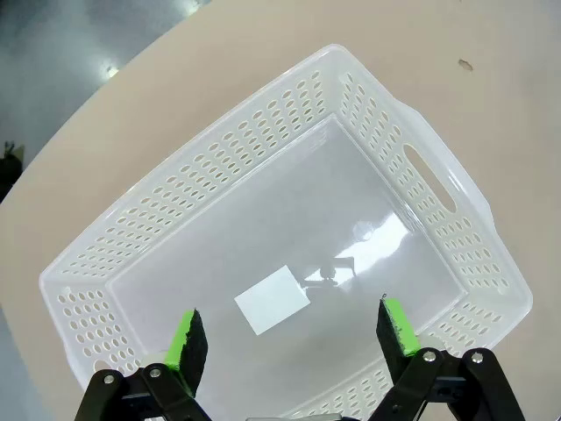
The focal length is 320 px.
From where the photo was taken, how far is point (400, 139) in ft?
0.625

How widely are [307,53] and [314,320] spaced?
0.233m

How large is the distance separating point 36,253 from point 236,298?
0.801 feet

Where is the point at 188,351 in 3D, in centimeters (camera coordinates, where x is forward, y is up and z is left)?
(10.8, -5.1, 3.4)

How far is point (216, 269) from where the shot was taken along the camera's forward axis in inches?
9.93

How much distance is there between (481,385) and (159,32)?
68.99 inches

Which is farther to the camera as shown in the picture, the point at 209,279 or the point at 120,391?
the point at 209,279

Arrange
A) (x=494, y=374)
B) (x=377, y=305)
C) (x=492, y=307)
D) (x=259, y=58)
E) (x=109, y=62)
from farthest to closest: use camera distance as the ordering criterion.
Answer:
(x=109, y=62), (x=259, y=58), (x=377, y=305), (x=492, y=307), (x=494, y=374)

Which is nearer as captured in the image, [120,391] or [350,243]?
[120,391]

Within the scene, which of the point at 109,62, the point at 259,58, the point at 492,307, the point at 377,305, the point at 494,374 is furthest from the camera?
the point at 109,62

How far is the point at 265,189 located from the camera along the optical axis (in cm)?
25.5

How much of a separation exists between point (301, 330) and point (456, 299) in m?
0.128

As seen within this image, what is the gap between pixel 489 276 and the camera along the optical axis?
0.179 m

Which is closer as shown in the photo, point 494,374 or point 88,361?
point 494,374

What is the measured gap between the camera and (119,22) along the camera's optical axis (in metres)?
1.418

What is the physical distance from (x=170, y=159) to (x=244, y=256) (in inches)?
3.93

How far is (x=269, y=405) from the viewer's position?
23.1 cm

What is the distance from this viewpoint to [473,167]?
232 millimetres

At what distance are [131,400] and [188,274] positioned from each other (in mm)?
177

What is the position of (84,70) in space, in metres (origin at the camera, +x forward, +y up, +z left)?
(1.398, 0.802, 1.087)

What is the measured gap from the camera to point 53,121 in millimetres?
1378

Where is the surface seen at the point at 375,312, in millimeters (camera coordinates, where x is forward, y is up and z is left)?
(231, -76, -74)

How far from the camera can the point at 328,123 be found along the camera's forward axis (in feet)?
0.835
